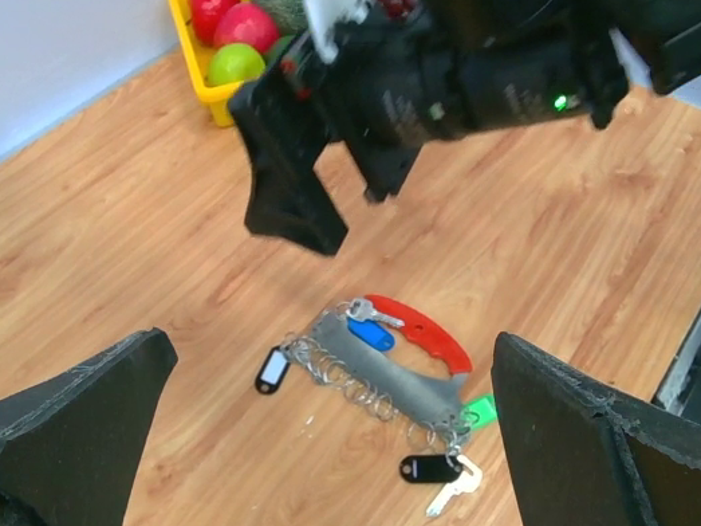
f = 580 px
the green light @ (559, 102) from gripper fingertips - 157 millimetres.
